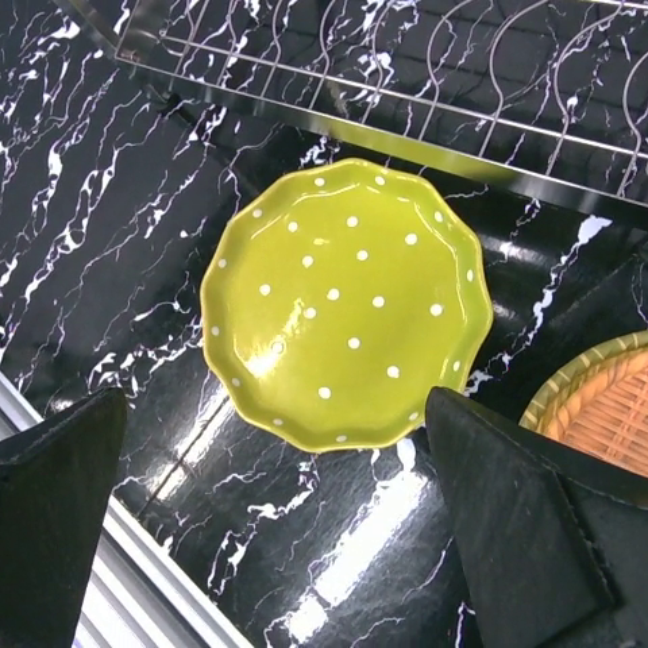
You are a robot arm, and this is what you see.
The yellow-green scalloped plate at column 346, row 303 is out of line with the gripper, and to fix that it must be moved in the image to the left.
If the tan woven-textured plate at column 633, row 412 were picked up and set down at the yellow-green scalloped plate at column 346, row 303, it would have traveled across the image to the left.
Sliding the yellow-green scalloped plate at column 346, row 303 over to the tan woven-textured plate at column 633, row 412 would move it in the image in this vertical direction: down.
